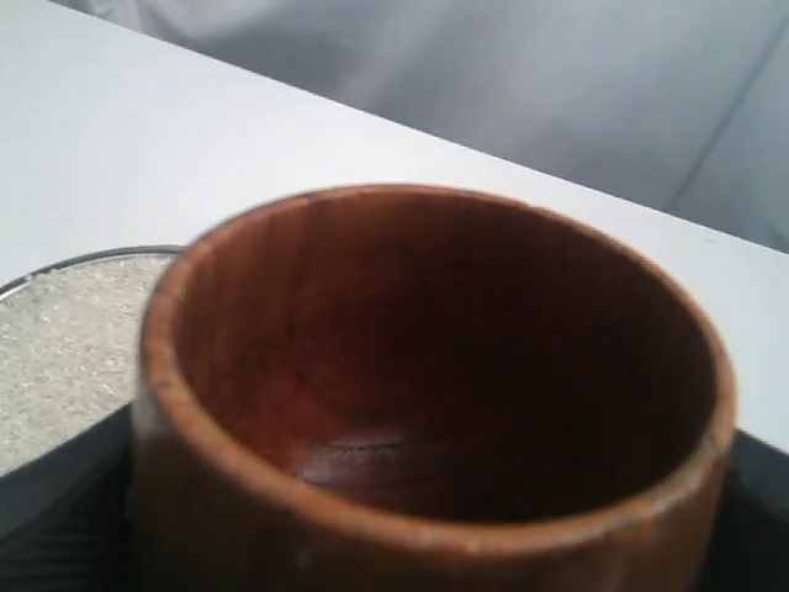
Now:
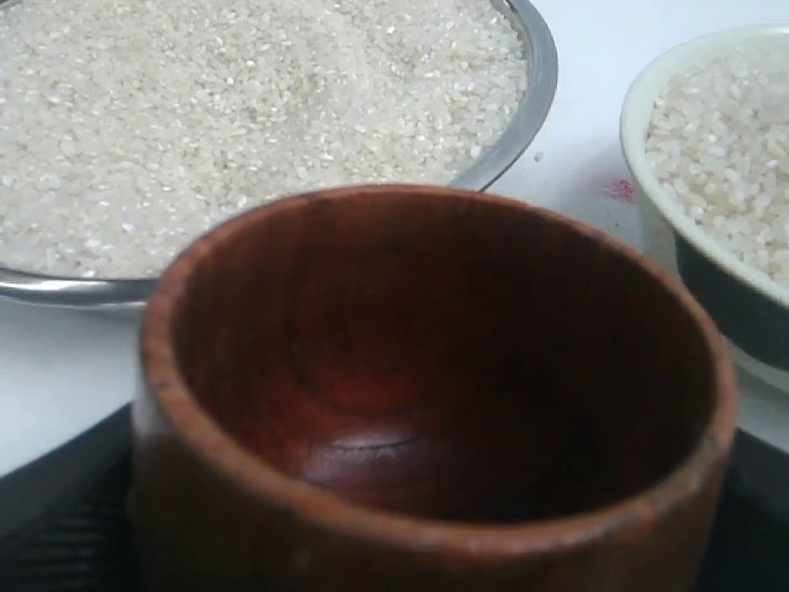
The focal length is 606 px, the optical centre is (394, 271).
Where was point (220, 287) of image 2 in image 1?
on the gripper
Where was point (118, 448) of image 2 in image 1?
on the gripper
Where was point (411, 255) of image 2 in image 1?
moved
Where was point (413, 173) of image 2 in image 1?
hidden
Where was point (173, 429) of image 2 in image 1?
on the gripper
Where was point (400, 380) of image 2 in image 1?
moved
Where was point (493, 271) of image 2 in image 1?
moved
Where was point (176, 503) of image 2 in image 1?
on the gripper
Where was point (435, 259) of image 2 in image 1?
moved
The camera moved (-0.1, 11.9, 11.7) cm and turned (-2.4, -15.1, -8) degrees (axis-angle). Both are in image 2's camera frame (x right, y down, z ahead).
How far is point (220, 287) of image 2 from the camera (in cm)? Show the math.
Same point in image 1: it moves with the camera, so can't triangulate
Depth: about 9.0 cm
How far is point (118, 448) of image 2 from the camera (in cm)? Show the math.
Same point in image 1: it moves with the camera, so can't triangulate
Depth: about 8.2 cm
